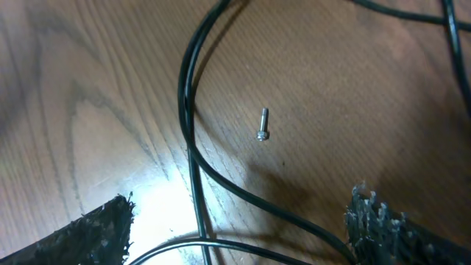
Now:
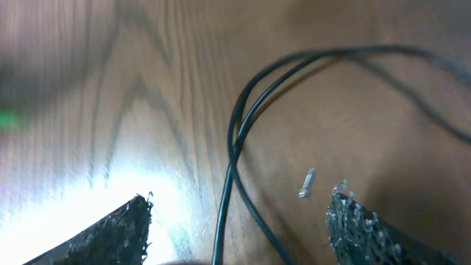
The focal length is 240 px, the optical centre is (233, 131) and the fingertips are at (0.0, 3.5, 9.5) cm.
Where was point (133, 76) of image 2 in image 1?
[68, 83]
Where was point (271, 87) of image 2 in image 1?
[203, 41]
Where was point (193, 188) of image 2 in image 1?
[157, 170]
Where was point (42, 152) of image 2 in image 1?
[11, 185]
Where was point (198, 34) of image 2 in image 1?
[114, 15]
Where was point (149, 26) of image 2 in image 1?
[67, 27]
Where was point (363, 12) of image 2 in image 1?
out of view
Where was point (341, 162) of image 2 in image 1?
[292, 92]
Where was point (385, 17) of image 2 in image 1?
out of view
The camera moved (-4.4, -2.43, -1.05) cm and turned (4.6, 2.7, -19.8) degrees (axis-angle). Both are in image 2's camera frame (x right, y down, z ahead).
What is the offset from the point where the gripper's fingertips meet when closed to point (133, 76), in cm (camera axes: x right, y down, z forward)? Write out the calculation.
In image 1: (68, 83)
Lens distortion: small
Without the rotation = (68, 83) rotated by (-4.6, -2.7, 19.8) degrees = (78, 46)
Parallax in x = 78 - 133 = -55 px
Pixels from centre = 78 - 233 = -155 px
Depth = (focal length · move right - pixels from centre · move ahead) / parallax = (240 · (-4.4) - (-155) · (-1.05)) / (-55) = (-1056 - 162.75) / (-55) = -1218.75 / (-55) = 22.2 cm
Right of the camera = (x - centre x) · depth / focal length = (133 - 233) · 22.2 / 240 = -9.2 cm
Down from the camera = (y - centre y) · depth / focal length = (76 - 131) · 22.2 / 240 = -5.1 cm
From the fingertips = (right, down, depth) - fingertips = (-9.2, -5.1, 22.2) - (0.0, 3.5, 9.5) = (-9.2, -8.6, 12.7) cm
Would the fingertips close on that exact spot? no
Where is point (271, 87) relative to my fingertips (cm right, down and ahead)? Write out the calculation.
In image 1: (203, 41)
Lens distortion: small
Without the rotation = (203, 41) rotated by (-4.6, -2.7, 19.8) degrees = (221, 55)
Parallax in x = 221 - 271 = -50 px
Pixels from centre = 221 - 233 = -12 px
Depth = (focal length · move right - pixels from centre · move ahead) / parallax = (240 · (-4.4) - (-12) · (-1.05)) / (-50) = (-1056 - 12.6) / (-50) = -1068.6 / (-50) = 21.4 cm
Right of the camera = (x - centre x) · depth / focal length = (271 - 233) · 21.4 / 240 = 3.4 cm
Down from the camera = (y - centre y) · depth / focal length = (87 - 131) · 21.4 / 240 = -3.9 cm
From the fingertips = (right, down, depth) - fingertips = (3.4, -3.9, 21.4) - (0.0, 3.5, 9.5) = (3.4, -7.4, 11.9) cm
Would the fingertips close on that exact spot? no
